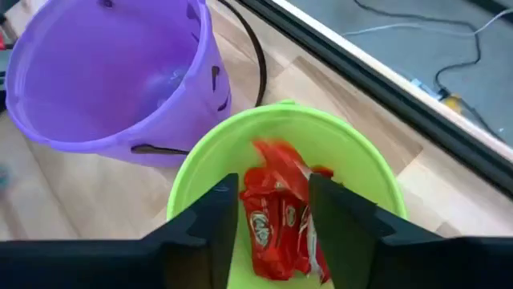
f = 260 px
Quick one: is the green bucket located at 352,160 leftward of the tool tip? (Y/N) N.
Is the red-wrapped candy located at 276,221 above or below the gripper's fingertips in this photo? The red-wrapped candy located at 276,221 appears below the gripper's fingertips in the photo.
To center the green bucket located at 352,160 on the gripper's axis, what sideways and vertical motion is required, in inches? The sideways and vertical offset from the gripper's axis to the green bucket located at 352,160 is 2.3 in right and 0.8 in down.
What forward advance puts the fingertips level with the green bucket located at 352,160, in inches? 2.9 in from the fingertips.
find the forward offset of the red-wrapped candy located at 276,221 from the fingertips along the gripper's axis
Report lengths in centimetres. 9.7 cm forward.
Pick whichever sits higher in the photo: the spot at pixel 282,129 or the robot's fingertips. The spot at pixel 282,129 is higher in the photo.
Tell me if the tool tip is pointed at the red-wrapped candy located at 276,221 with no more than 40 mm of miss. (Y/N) N.
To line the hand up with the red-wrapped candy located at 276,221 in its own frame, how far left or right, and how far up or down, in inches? The gripper should go 0.3 in right and 3.5 in down.
